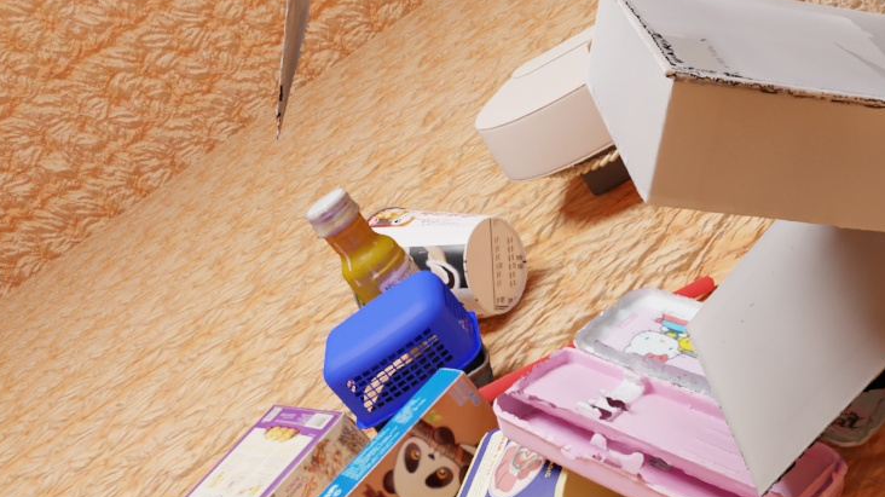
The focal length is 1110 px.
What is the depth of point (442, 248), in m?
0.944
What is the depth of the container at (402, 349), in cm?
83.9
